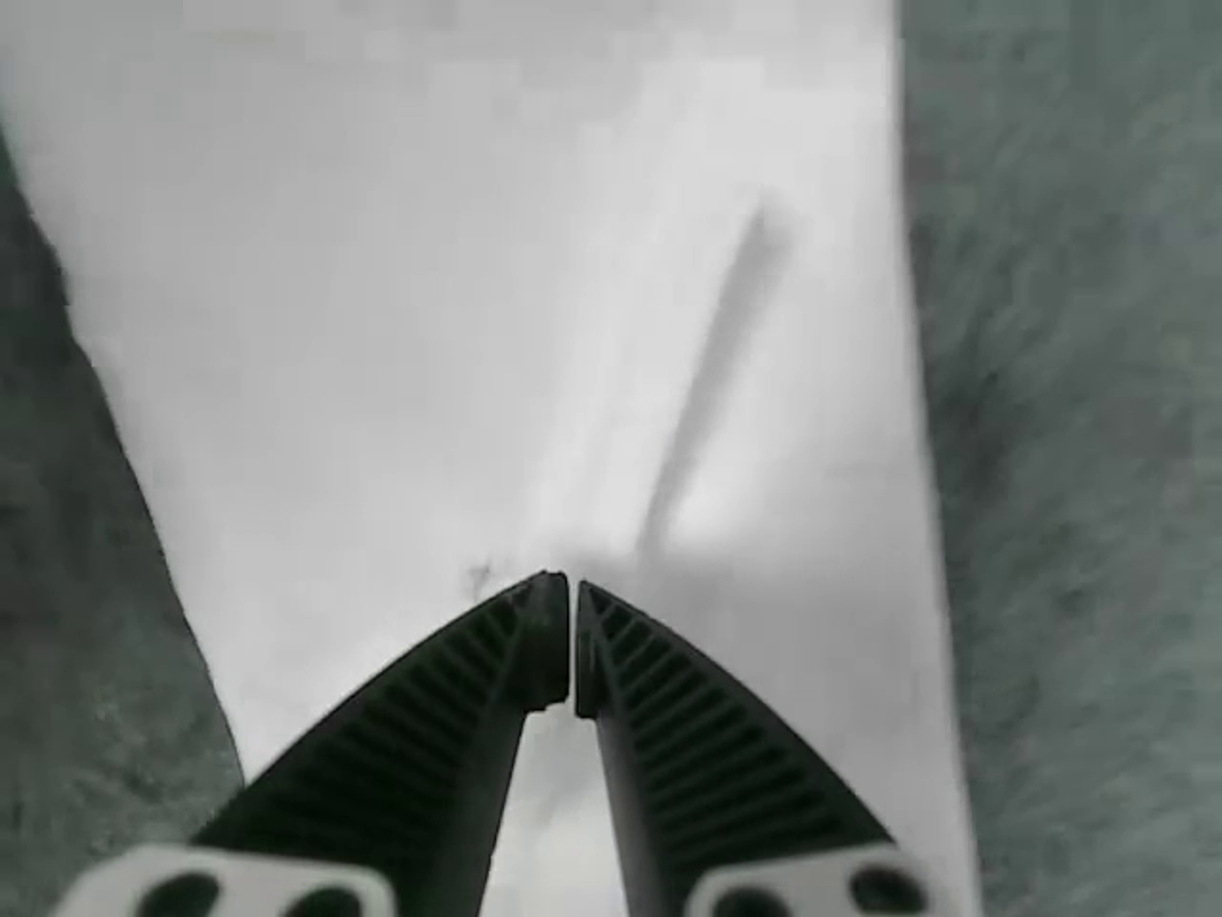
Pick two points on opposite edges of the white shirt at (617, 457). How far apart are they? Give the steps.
Real size ≈ 13.7 cm
Edge pixels: (130, 457), (927, 457)
Apparent size = 927 − 130 = 797 px
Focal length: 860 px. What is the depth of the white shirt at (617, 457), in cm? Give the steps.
Depth = focal length × real size ÷ apparent size = 860 × 13.7 ÷ 797 = 14.8 cm
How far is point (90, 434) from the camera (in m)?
0.137
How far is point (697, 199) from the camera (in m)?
0.139
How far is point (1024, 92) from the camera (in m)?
0.141
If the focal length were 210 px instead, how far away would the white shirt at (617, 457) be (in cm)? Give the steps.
Depth = focal length × real size ÷ apparent size = 210 × 13.7 ÷ 797 = 3.6 cm
